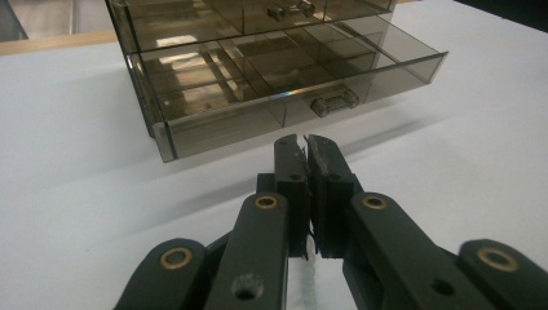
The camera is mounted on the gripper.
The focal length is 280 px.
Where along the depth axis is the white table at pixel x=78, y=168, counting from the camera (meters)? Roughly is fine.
0.20 meters
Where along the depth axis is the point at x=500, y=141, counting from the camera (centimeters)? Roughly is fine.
25 centimeters
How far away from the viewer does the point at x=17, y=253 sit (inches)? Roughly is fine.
6 inches
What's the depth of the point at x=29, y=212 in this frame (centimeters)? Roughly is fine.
17 centimeters
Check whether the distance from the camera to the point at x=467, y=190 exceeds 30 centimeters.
no
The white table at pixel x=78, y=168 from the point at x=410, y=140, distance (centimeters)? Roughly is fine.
26 centimeters
